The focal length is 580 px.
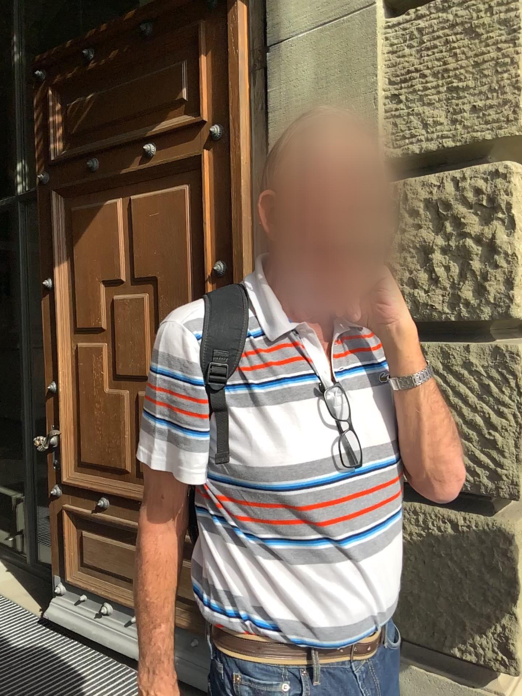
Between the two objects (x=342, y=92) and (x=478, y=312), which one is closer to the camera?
(x=478, y=312)

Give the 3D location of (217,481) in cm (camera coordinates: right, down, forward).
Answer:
(-6, 22, 89)

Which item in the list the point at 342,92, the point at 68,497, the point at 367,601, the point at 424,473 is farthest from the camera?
the point at 68,497

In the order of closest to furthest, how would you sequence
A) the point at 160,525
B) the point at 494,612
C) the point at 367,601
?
1. the point at 367,601
2. the point at 160,525
3. the point at 494,612

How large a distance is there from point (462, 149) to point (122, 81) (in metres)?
1.59

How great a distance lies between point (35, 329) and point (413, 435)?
3.06 meters

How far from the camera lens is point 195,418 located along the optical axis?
2.81 feet

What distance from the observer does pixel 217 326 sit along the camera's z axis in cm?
88

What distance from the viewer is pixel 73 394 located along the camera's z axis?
112 inches

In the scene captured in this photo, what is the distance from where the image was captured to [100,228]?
270 centimetres

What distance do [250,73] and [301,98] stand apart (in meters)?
0.26

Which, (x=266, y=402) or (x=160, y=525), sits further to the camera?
(x=160, y=525)

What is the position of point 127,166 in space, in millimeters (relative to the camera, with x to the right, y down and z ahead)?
(-583, -770, 2562)

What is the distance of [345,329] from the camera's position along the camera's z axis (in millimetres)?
924

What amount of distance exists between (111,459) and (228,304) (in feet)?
6.67

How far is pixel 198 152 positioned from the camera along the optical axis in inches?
91.7

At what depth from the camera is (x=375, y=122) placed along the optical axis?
1.81 m

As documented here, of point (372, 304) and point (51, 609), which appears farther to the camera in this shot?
point (51, 609)

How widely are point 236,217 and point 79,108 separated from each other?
3.87 feet

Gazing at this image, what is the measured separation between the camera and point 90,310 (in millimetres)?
2770

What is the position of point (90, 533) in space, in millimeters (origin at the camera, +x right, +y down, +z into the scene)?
(-829, 938, 2828)

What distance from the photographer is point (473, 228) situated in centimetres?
165

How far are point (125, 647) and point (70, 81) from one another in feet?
8.69
